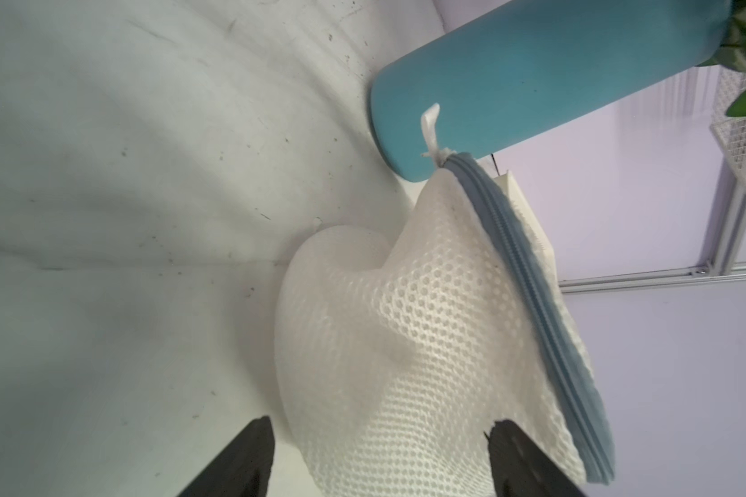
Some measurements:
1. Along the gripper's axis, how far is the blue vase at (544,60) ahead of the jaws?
16 cm
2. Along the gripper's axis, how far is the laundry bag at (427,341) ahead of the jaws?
3 cm
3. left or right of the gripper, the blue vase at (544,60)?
Right
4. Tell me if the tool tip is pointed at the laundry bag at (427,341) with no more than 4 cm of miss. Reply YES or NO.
YES
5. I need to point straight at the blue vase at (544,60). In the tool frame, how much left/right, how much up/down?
Right by 10 cm / up by 11 cm
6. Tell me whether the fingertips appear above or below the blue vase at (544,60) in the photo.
Below
